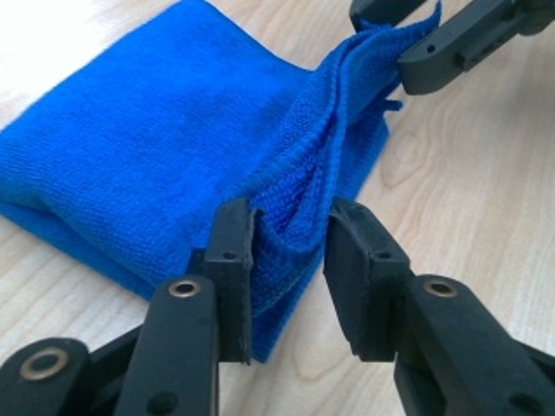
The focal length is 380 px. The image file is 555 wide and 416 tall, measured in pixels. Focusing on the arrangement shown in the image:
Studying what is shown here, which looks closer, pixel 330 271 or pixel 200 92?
pixel 330 271

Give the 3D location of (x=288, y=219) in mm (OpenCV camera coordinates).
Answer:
(3, 3, 102)

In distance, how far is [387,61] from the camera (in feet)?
0.520

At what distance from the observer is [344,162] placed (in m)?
0.183

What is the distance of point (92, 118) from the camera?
14.6 cm

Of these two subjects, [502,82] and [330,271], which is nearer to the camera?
[330,271]

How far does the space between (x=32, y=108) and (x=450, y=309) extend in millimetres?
161

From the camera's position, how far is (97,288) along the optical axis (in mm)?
135

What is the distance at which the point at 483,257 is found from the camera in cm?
17.3

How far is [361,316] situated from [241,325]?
2.4cm

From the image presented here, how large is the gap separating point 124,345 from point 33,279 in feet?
0.313

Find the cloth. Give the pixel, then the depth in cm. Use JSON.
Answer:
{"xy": [143, 156], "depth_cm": 14.5}

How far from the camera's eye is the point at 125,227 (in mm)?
125

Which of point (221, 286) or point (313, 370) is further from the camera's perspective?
point (313, 370)

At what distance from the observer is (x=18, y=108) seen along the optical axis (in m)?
0.177

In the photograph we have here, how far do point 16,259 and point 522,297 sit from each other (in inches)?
8.07

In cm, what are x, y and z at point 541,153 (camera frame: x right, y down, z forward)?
(14.7, -3.1, 22.0)

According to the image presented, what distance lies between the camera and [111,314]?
131 mm
